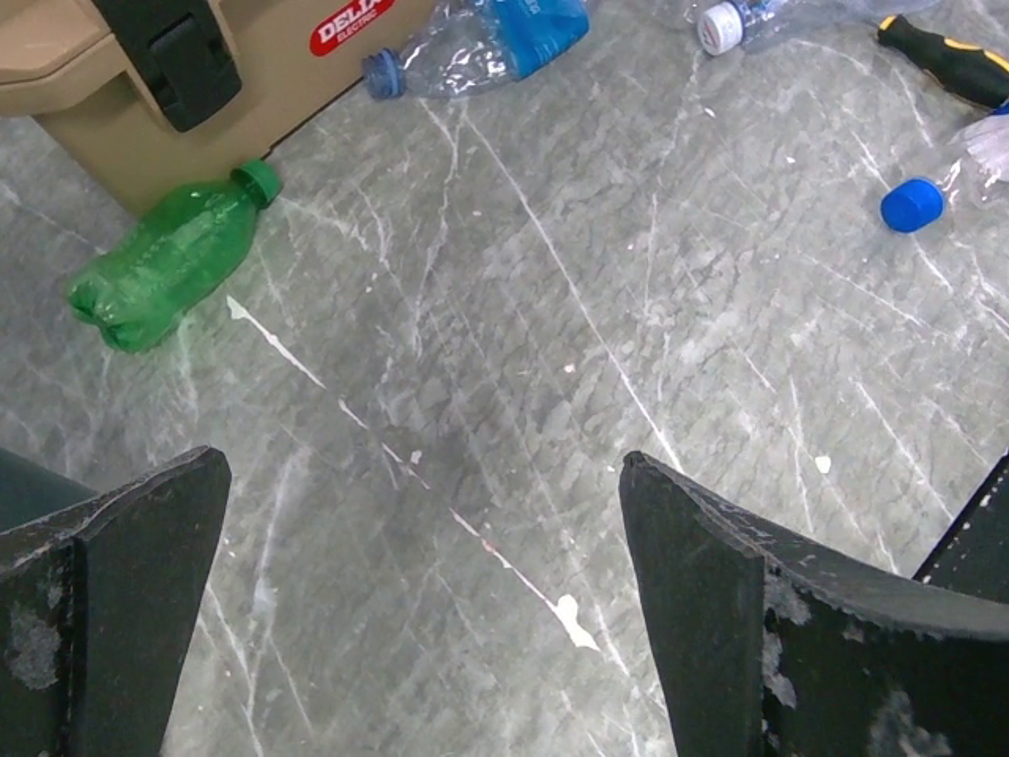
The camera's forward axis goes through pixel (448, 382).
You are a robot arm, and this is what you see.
> camera frame is x forward, y left, z up. where is the black-and-yellow tool handle, in inches?
(18.4, -13.7, 9.0)
